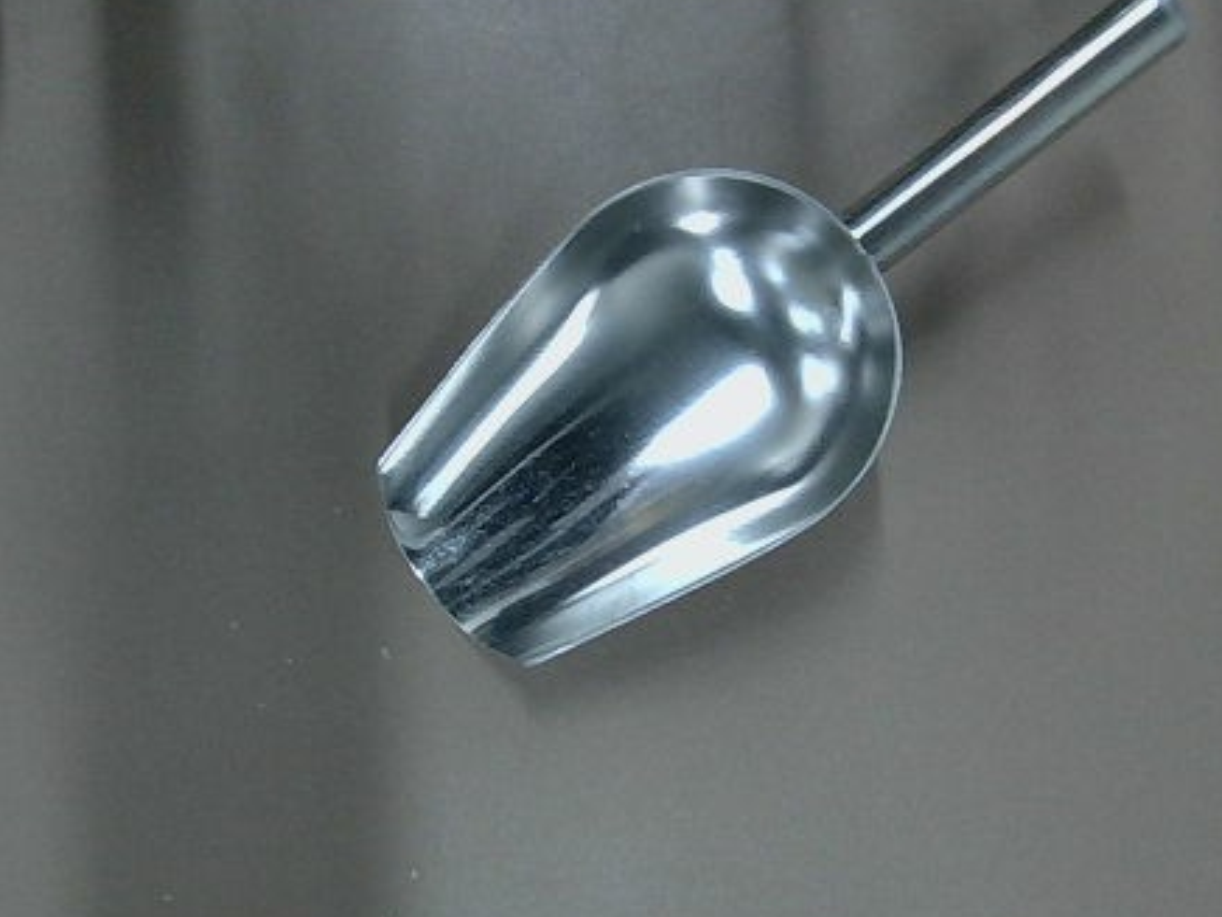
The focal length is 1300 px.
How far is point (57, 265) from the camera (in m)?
0.371
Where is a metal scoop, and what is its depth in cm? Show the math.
Location: (651, 422)
Edge pixels: (677, 174), (899, 396)
Size in the image = √((899 − 677)² + (396 − 174)²) = 314 px
True size ≈ 7.9 cm
Distance from the camera = focal length × true size ÷ size in the image = 1300 × 7.9 ÷ 314 = 32.7 cm
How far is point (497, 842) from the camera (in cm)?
36.8
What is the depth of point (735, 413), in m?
0.344
